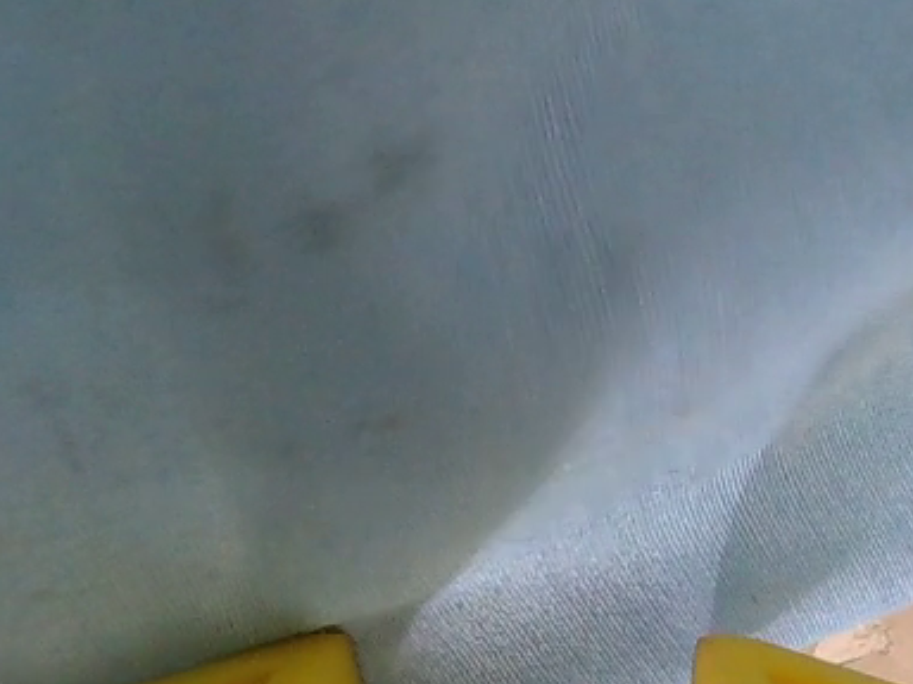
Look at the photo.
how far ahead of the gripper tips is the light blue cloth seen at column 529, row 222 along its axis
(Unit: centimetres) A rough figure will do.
2 centimetres
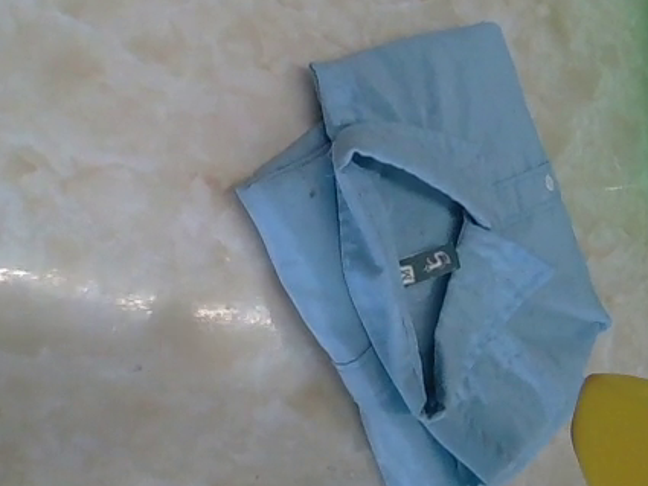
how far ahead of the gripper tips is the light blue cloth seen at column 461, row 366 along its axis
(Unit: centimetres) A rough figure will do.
19 centimetres
